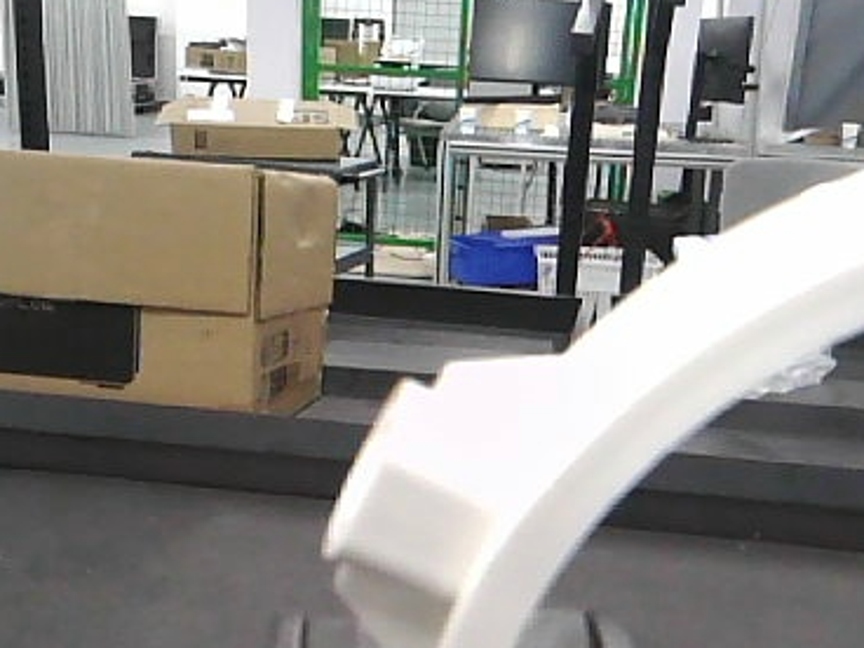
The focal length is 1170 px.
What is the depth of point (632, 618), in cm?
85.5
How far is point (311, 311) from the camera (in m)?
1.17
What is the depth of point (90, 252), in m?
1.03
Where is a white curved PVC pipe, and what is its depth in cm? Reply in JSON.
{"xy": [482, 475], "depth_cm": 8.4}
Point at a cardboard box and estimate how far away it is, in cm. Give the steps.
Position in the image: (170, 282)
Opposite edges: (40, 391), (56, 157)
Apparent size = √((56 − 40)² + (391 − 157)²) = 235 px
Actual size ≈ 21.2 cm
Depth = focal length × actual size / apparent size = 1170 × 21.2 / 235 = 105.5 cm
